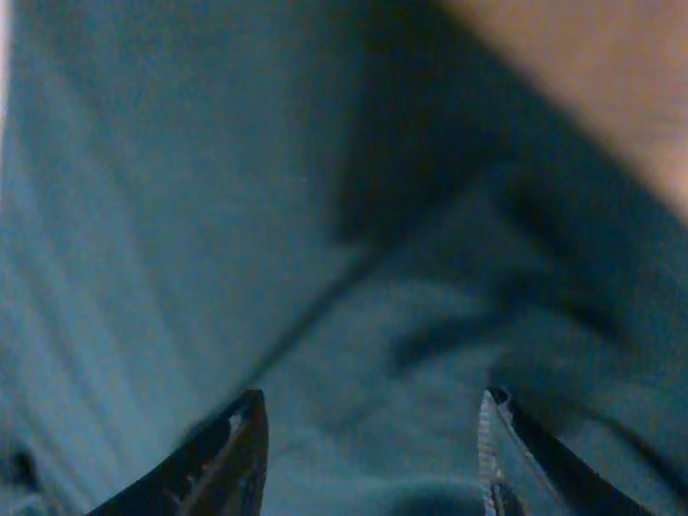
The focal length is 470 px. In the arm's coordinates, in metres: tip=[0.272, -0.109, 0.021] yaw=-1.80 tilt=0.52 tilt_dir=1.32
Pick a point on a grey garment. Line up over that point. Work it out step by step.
Grey garment: at (314, 221)
Where the gripper would land: (437, 343)
Gap right in the picture ≈ -0.038 m
Gap up in the picture ≈ 0.026 m
Picture right, in the arm's axes = (cos(yaw), sin(yaw)) = (cos(-1.80), sin(-1.80)) = (-0.227, -0.974)
Picture up, in the arm's axes = (-sin(yaw), cos(yaw)) = (0.974, -0.227)
Move = gap right * picture right + gap up * picture up = -0.038 * (-0.227, -0.974) + 0.026 * (0.974, -0.227) = (0.034, 0.031) m
New position = tip + move = (0.272, -0.109) + (0.034, 0.031) = (0.306, -0.078) m
Distance to move = sqrt(0.034^2 + 0.031^2) = 0.046 m
Lined up already (within 0.02 m)? 0.046 >= 0.02, so no
